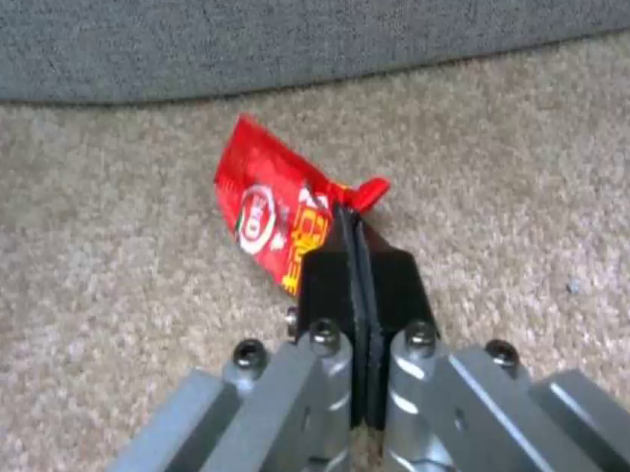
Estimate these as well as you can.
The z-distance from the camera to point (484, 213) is 14.4 centimetres.
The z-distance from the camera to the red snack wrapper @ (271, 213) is 13.6 centimetres.
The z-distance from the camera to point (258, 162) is 14.0 centimetres.
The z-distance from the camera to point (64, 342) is 13.3 centimetres.
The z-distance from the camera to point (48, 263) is 14.9 centimetres.
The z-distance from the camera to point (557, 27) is 17.3 centimetres.
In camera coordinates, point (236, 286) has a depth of 13.8 centimetres.
